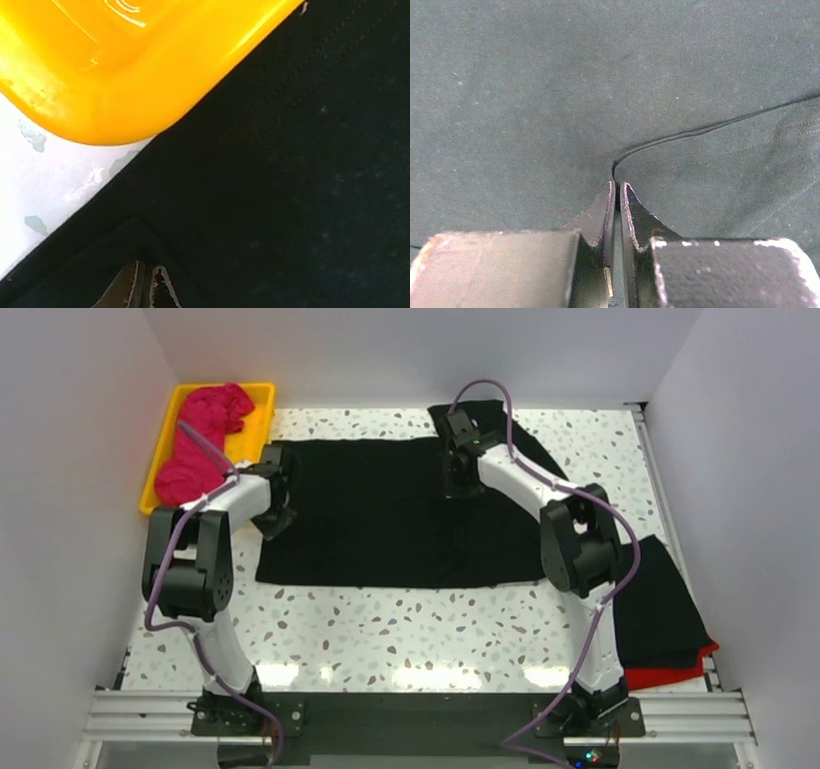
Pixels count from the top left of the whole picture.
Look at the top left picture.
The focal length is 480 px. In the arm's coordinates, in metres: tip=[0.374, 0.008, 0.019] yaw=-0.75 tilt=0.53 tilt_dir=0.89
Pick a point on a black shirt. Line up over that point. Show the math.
Black shirt: at (386, 143)
Where the gripper would land: (147, 264)
Gap right in the image ≈ 0.071 m
Gap up in the image ≈ 0.041 m
Image right, in the arm's axes = (cos(yaw), sin(yaw)) = (cos(-0.75), sin(-0.75)) = (0.732, -0.682)
Image up, in the arm's axes = (-sin(yaw), cos(yaw)) = (0.682, 0.732)
Move = gap right × image right + gap up × image up = 0.071 × (0.732, -0.682) + 0.041 × (0.682, 0.732) = (0.080, -0.018) m
Goal = tip + move = (0.374, 0.008) + (0.080, -0.018) = (0.454, -0.010) m
Length of the move = √(0.080² + (-0.018)²) = 0.082 m
Lined up to begin with (within 0.02 m)? 0.082 ≥ 0.02, so no
